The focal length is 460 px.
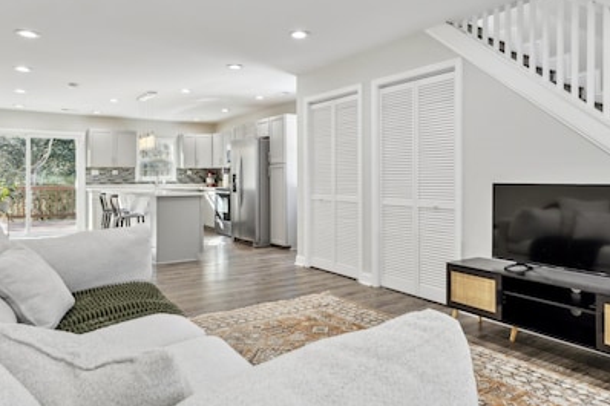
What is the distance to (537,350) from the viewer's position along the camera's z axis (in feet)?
10.2

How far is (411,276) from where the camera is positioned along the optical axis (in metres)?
4.47

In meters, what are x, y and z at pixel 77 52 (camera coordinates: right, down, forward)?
(-2.39, -1.57, 4.69)

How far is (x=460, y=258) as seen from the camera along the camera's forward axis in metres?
3.95

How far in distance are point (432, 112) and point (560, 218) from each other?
154 centimetres

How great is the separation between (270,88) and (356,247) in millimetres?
2914

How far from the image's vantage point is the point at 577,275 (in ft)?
10.4

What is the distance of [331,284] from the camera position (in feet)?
16.1

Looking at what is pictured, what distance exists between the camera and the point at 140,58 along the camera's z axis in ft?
16.3

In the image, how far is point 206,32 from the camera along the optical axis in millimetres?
4101

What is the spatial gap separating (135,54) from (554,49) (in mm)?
3993

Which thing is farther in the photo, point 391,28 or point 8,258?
point 391,28

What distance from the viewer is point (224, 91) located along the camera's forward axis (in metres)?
6.83

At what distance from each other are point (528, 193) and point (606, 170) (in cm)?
48

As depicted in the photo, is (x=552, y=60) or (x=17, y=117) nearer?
(x=552, y=60)

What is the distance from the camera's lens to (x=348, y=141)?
205 inches

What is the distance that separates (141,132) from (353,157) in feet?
20.1

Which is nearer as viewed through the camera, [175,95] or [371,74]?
[371,74]

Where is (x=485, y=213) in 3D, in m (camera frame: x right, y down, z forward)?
(1.46, 0.08, 3.75)

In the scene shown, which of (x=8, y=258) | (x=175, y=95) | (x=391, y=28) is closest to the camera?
(x=8, y=258)

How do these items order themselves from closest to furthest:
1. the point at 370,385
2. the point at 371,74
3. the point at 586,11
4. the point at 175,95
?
1. the point at 370,385
2. the point at 586,11
3. the point at 371,74
4. the point at 175,95

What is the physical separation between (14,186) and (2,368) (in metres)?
9.29

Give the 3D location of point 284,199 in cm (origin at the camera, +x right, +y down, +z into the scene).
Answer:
(-34, -5, 742)
